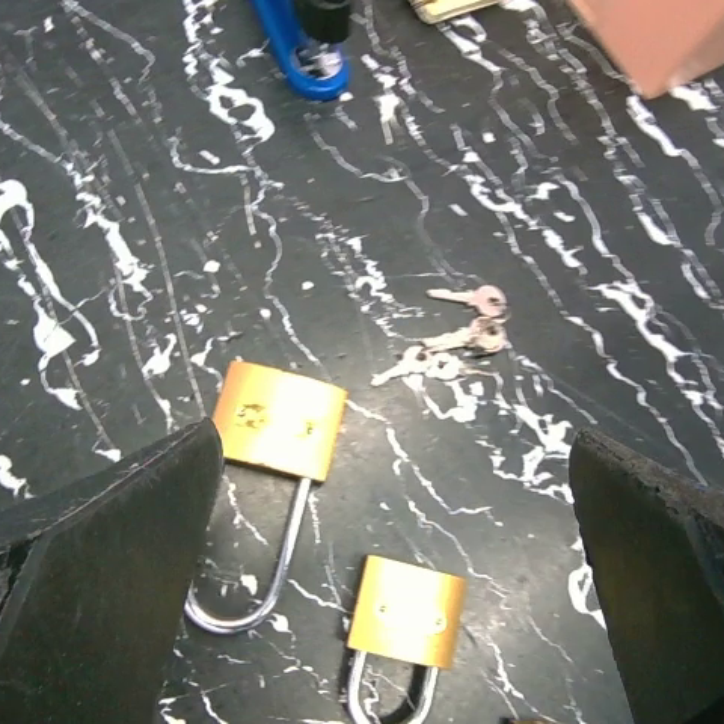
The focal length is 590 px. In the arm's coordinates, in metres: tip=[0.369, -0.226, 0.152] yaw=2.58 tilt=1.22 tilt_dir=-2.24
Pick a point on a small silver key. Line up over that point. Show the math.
Small silver key: pixel (417, 358)
Going straight down, the gripper lands at: (315, 500)
Gap right in the image ≈ 0.049 m
Gap up in the image ≈ 0.074 m
Image right, in the arm's axes = (cos(yaw), sin(yaw)) = (cos(2.58), sin(2.58)) = (-0.846, 0.533)
Image up, in the arm's axes = (-sin(yaw), cos(yaw)) = (-0.533, -0.846)
Move = gap right × image right + gap up × image up = 0.049 × (-0.846, 0.533) + 0.074 × (-0.533, -0.846) = (-0.081, -0.036) m
Target = tip + move = (0.369, -0.226) + (-0.081, -0.036) = (0.288, -0.262) m
Length of the move = √((-0.081)² + (-0.036)²) = 0.089 m
Lined up before the move (within 0.02 m)? 0.089 ≥ 0.02, so no
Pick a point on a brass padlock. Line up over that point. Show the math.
Brass padlock: pixel (406, 617)
Going straight down, the gripper lands at: (315, 500)
Gap right in the image ≈ 0.039 m
Gap up in the image ≈ -0.050 m
Image right, in the arm's axes = (cos(yaw), sin(yaw)) = (cos(2.58), sin(2.58)) = (-0.846, 0.533)
Image up, in the arm's axes = (-sin(yaw), cos(yaw)) = (-0.533, -0.846)
Move = gap right × image right + gap up × image up = 0.039 × (-0.846, 0.533) + (-0.050) × (-0.533, -0.846) = (-0.006, 0.063) m
Target = tip + move = (0.369, -0.226) + (-0.006, 0.063) = (0.363, -0.163) m
Length of the move = √((-0.006)² + 0.063²) = 0.063 m
Lined up before the move (within 0.02 m)? 0.063 ≥ 0.02, so no
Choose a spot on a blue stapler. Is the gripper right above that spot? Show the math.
Blue stapler: pixel (306, 30)
Going straight down, the gripper lands at: (315, 500)
Gap right in the image ≈ -0.022 m
Gap up in the image ≈ 0.236 m
Image right, in the arm's axes = (cos(yaw), sin(yaw)) = (cos(2.58), sin(2.58)) = (-0.846, 0.533)
Image up, in the arm's axes = (-sin(yaw), cos(yaw)) = (-0.533, -0.846)
Move = gap right × image right + gap up × image up = -0.022 × (-0.846, 0.533) + 0.236 × (-0.533, -0.846) = (-0.107, -0.211) m
Target = tip + move = (0.369, -0.226) + (-0.107, -0.211) = (0.262, -0.437) m
Length of the move = √((-0.107)² + (-0.211)²) = 0.237 m
Lined up (within 0.02 m)? 0.237 ≥ 0.02, so no
